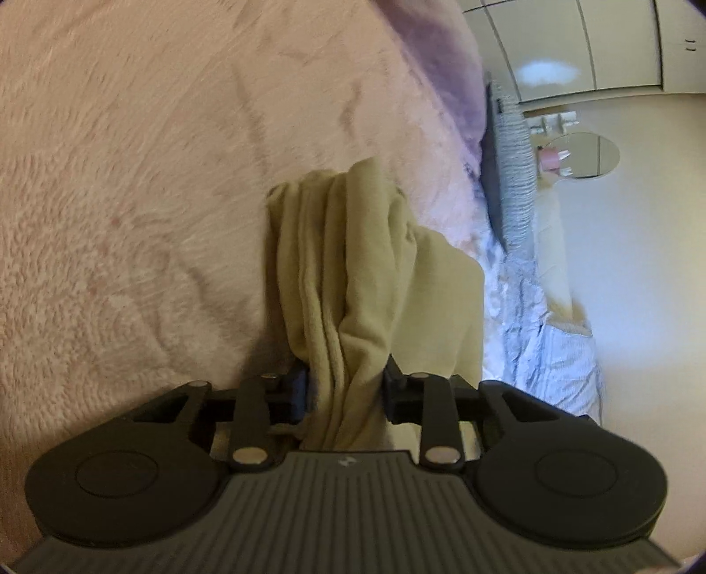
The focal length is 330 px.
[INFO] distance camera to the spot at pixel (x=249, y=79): 6 in
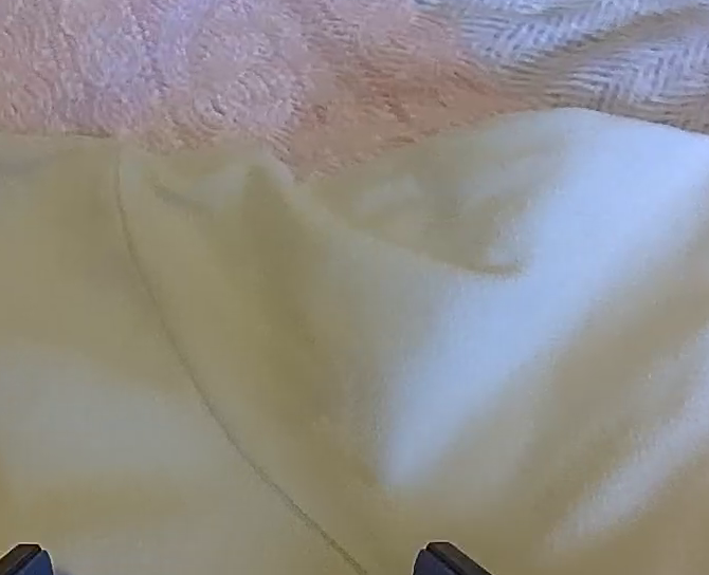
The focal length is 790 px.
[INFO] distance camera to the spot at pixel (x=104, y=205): 8 in
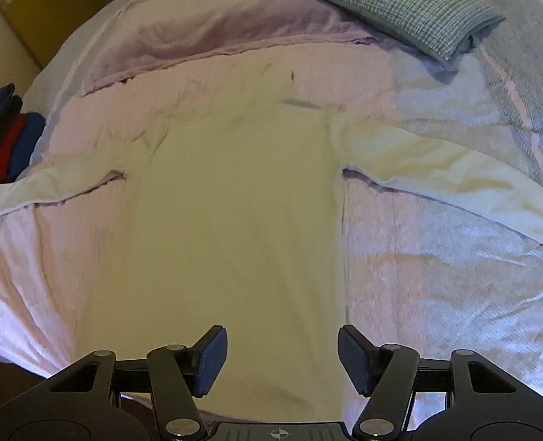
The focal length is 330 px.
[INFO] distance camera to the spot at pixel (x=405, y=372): 3 in
